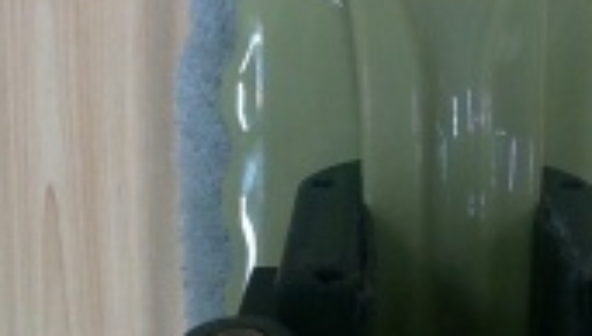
### what depth is pixel x=424, y=143 at
Answer in a sentence.
The depth of pixel x=424, y=143 is 0.089 metres.

### what depth is pixel x=361, y=292 at
Answer in a sentence.
The depth of pixel x=361, y=292 is 0.076 metres.

### what depth is pixel x=552, y=129 at
Answer in a sentence.
The depth of pixel x=552, y=129 is 0.101 metres.

